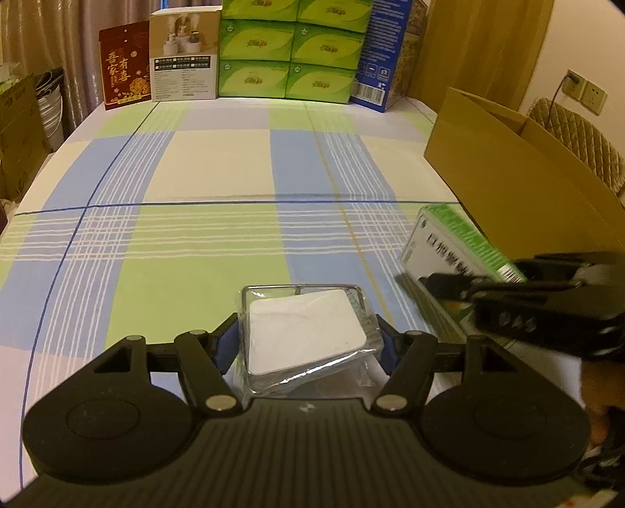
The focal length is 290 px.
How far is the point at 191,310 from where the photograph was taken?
0.20 metres

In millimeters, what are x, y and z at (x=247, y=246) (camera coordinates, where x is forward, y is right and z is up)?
(249, -52, 2)

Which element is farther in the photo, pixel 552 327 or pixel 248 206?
pixel 248 206

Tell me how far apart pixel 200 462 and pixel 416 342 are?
0.256 ft

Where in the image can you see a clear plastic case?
(309, 336)

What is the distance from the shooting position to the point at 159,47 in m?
0.37

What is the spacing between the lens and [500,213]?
28.2 centimetres

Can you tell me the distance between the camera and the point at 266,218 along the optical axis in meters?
0.28

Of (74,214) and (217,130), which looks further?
(217,130)

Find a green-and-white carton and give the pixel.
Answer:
(453, 242)

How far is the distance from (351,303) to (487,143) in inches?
11.23

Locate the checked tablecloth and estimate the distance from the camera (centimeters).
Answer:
(219, 168), 32.4 centimeters

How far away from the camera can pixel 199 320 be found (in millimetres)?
194

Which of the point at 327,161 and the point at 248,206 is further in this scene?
the point at 327,161

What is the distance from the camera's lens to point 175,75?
42.1 cm

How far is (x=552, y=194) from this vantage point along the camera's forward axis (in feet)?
0.67

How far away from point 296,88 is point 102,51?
381 millimetres

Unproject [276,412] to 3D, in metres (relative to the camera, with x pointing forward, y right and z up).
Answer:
(0.057, -0.007, -0.036)

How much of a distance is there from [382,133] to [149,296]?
43.5 cm

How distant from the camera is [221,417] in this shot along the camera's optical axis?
0.184 feet

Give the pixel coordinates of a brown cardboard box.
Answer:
(508, 168)
